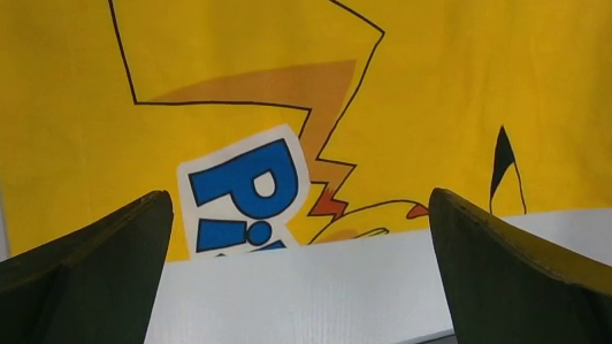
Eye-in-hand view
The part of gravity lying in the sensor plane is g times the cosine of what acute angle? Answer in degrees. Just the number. 60
